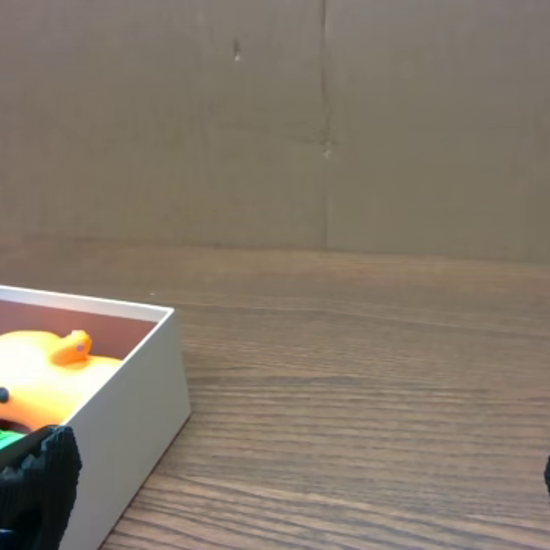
**Question:** Measure the sideways offset of the box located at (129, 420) from the jaws.
Options: 10 cm to the left | 10 cm to the right
**Answer:** 10 cm to the left

**Question:** I need the approach-axis distance from the fingertips to the box.
Options: 8 cm | 29 cm | 15 cm | 55 cm
**Answer:** 15 cm

